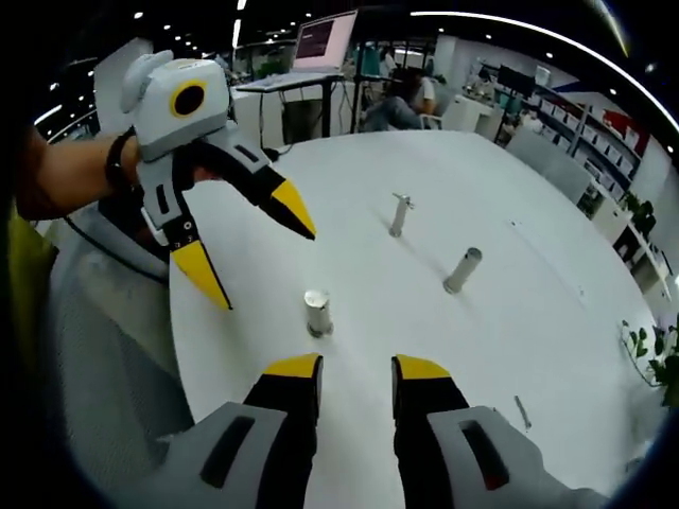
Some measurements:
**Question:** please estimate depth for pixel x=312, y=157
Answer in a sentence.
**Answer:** Seen from the camera, pixel x=312, y=157 lies at a depth of 18.4 in.

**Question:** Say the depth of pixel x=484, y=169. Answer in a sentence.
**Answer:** From the viewpoint of this photo, pixel x=484, y=169 is 21.0 in away.

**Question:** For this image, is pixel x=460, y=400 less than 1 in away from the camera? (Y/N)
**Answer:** N

